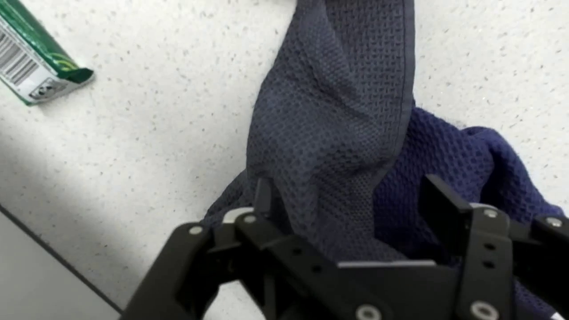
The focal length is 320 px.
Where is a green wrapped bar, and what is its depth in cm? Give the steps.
Position in the image: (33, 58)
Endpoints: (5, 83), (50, 35)
Apparent span = √((50 - 5)² + (83 - 35)²) = 66 px
Actual span ≈ 4.4 cm
Depth = focal length × actual span / apparent span = 320 × 4.4 / 66 = 21.3 cm
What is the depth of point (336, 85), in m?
0.194
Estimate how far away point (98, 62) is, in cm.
23.3
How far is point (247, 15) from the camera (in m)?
0.218
